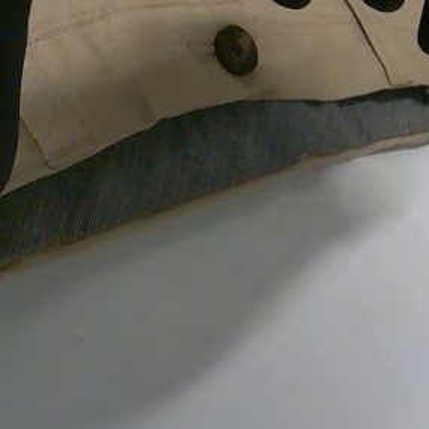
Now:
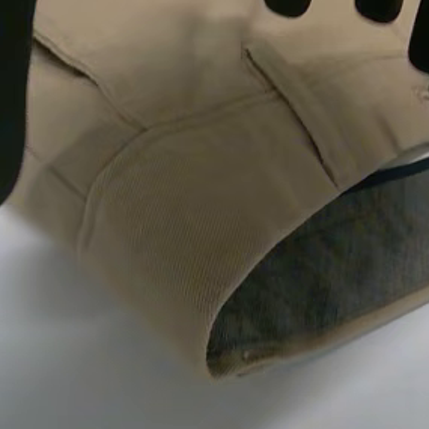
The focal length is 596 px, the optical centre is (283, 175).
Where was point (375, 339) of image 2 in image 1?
[151, 235]
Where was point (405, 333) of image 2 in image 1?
[186, 231]
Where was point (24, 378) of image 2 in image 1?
out of view
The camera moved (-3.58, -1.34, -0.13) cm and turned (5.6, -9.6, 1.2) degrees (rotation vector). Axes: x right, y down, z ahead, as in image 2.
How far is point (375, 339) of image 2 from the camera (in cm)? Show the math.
In image 1: (151, 235)
Lens distortion: small
With the camera's turn undone = (151, 235) rotated by (-5.6, 9.6, -1.2) degrees = (254, 294)
Disparity in x = 254 − 375 = -121 px
Pixels from centre = 254 − 283 = -29 px
Depth = (focal length × move right − pixels from centre × move ahead) / disparity = (596 × (-3.58) − (-29) × (-0.13)) / (-121) = (-2133.68 − 3.77) / (-121) = -2137.45 / (-121) = 17.7 cm
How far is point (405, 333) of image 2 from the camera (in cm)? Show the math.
In image 1: (186, 231)
Lens distortion: small
With the camera's turn undone = (186, 231) rotated by (-5.6, 9.6, -1.2) degrees = (288, 291)
Disparity in x = 288 − 405 = -117 px
Pixels from centre = 288 − 283 = 5 px
Depth = (focal length × move right − pixels from centre × move ahead) / disparity = (596 × (-3.58) − 5 × (-0.13)) / (-117) = (-2133.68 − (-0.65)) / (-117) = -2133.03 / (-117) = 18.2 cm
